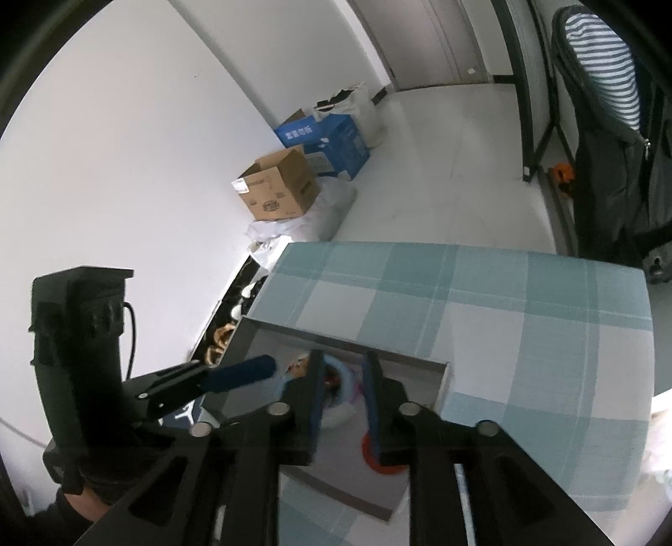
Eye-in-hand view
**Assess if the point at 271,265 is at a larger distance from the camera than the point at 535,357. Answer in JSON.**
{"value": true}

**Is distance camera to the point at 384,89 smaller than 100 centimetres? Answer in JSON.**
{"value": false}

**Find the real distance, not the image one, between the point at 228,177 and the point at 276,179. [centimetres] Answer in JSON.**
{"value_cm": 28.3}

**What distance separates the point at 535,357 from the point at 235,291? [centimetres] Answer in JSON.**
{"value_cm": 105.9}

